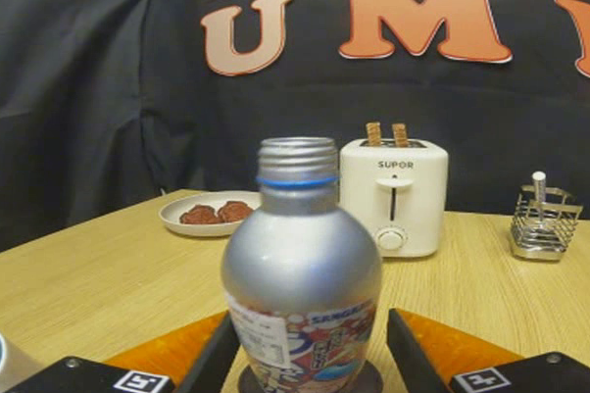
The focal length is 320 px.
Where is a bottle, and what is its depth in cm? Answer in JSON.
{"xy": [301, 264], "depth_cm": 10.8}
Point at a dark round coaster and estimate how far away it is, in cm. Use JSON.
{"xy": [367, 391], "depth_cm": 17.5}
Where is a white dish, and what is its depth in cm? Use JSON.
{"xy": [205, 229], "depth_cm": 48.2}
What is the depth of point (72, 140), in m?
0.692
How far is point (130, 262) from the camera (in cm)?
41.2
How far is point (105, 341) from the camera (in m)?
0.236
